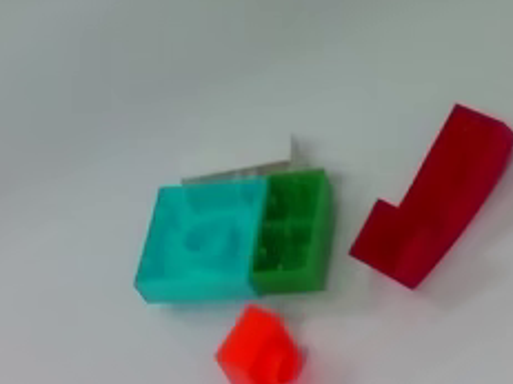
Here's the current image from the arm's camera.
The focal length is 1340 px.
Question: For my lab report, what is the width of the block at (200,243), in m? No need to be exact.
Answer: about 0.03 m

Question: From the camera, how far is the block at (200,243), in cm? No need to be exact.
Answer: about 34 cm

